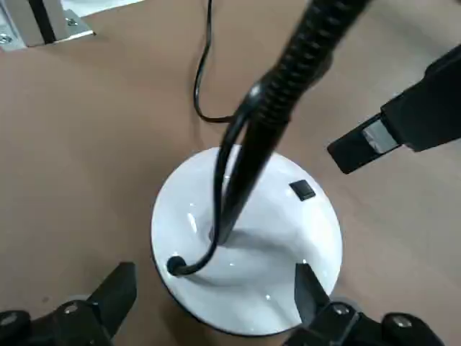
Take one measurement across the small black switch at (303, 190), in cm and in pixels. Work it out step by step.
Actual span ≈ 1.7 cm
Edges: (296, 181), (309, 198)
Span in the image = √((309 - 296)² + (198 - 181)²) = 21 px
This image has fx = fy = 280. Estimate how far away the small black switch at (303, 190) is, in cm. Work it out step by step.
Distance from the camera = focal length × actual span / span in the image = 280 × 1.7 / 21 = 22.7 cm
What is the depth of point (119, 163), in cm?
21.2
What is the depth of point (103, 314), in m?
0.107
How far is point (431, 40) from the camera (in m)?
0.449
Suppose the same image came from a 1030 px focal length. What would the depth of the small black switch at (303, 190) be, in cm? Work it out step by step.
Distance from the camera = focal length × actual span / span in the image = 1030 × 1.7 / 21 = 83.4 cm
